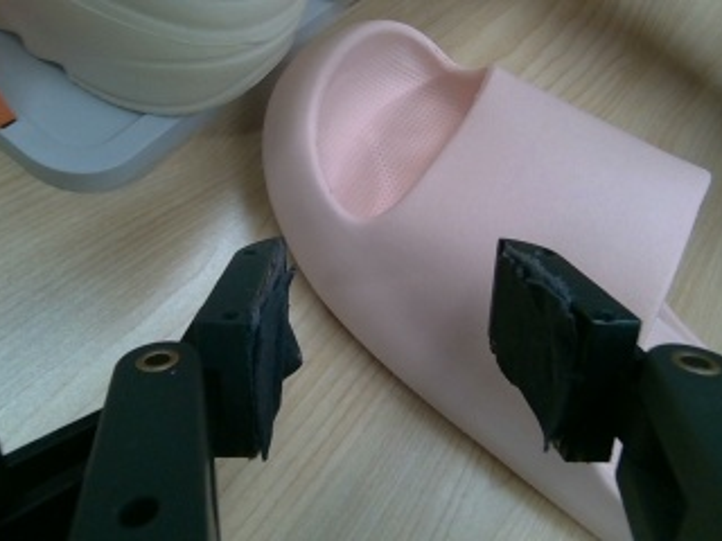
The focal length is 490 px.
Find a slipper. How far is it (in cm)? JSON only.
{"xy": [384, 213], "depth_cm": 14.7}
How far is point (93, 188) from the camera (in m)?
0.16
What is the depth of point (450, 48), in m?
0.25
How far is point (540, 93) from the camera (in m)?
0.16
